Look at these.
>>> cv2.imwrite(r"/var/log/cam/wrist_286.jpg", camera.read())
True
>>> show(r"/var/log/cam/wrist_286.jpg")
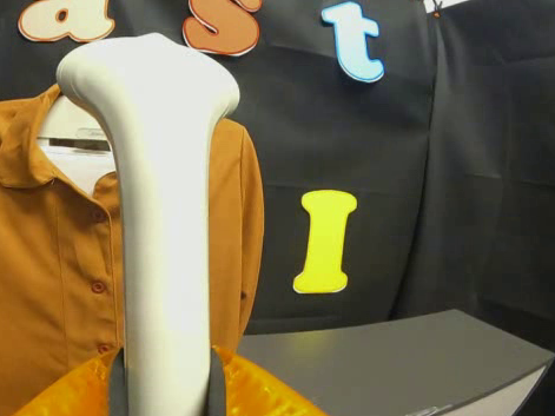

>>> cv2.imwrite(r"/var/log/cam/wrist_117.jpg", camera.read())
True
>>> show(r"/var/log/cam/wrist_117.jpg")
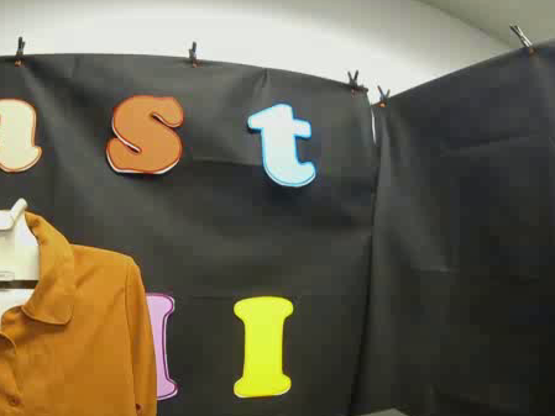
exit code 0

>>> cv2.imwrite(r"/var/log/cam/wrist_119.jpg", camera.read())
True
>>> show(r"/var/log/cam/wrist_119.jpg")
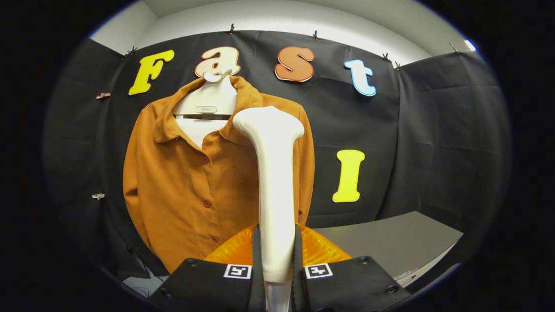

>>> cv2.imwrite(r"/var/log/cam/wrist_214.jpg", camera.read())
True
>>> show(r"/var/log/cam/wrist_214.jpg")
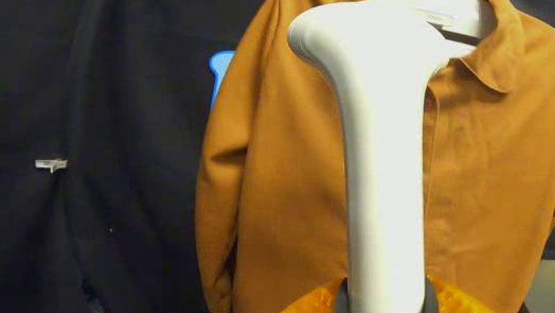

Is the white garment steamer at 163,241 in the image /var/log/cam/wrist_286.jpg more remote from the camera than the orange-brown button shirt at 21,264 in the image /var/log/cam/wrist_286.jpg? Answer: No
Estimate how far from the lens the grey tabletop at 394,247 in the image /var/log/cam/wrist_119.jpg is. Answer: The grey tabletop at 394,247 in the image /var/log/cam/wrist_119.jpg lies at roughly 28.2 centimeters from the camera.
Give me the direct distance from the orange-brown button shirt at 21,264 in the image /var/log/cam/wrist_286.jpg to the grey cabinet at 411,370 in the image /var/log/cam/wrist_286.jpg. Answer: The distance of the orange-brown button shirt at 21,264 in the image /var/log/cam/wrist_286.jpg from the grey cabinet at 411,370 in the image /var/log/cam/wrist_286.jpg is about 57.7 centimeters.
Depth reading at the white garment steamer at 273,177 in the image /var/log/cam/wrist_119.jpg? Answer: The white garment steamer at 273,177 in the image /var/log/cam/wrist_119.jpg sits 12.4 centimeters from the camera.
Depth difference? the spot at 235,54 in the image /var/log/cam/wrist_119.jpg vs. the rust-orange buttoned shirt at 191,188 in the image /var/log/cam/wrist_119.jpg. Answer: The additional distance from the camera to the spot at 235,54 in the image /var/log/cam/wrist_119.jpg, beyond the rust-orange buttoned shirt at 191,188 in the image /var/log/cam/wrist_119.jpg, is 38.9 centimeters.
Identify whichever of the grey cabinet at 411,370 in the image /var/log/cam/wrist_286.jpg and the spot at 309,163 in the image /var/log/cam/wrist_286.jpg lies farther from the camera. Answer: Measured from the camera, the farther of the grey cabinet at 411,370 in the image /var/log/cam/wrist_286.jpg and the spot at 309,163 in the image /var/log/cam/wrist_286.jpg is the spot at 309,163 in the image /var/log/cam/wrist_286.jpg.
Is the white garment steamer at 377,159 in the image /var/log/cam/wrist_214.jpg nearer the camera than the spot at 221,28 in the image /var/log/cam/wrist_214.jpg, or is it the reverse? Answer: From the camera's viewpoint, the closer of the white garment steamer at 377,159 in the image /var/log/cam/wrist_214.jpg and the spot at 221,28 in the image /var/log/cam/wrist_214.jpg is the white garment steamer at 377,159 in the image /var/log/cam/wrist_214.jpg.
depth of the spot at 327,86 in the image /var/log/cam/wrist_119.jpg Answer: Looking through the camera, the spot at 327,86 in the image /var/log/cam/wrist_119.jpg is about 75.2 centimeters away.
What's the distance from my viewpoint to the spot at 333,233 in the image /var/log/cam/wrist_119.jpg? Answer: The spot at 333,233 in the image /var/log/cam/wrist_119.jpg lies at roughly 41.0 centimeters from the camera.
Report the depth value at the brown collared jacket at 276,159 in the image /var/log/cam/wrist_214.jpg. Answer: The camera is separated from the brown collared jacket at 276,159 in the image /var/log/cam/wrist_214.jpg by 37.1 centimeters.
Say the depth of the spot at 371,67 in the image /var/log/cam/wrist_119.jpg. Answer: From where the picture was taken, the spot at 371,67 in the image /var/log/cam/wrist_119.jpg is about 76.5 centimeters away.
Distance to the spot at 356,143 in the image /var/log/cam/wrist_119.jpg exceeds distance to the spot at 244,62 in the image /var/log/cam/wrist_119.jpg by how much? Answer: The depth of the spot at 356,143 in the image /var/log/cam/wrist_119.jpg minus the depth of the spot at 244,62 in the image /var/log/cam/wrist_119.jpg comes out to 10.4 centimeters.
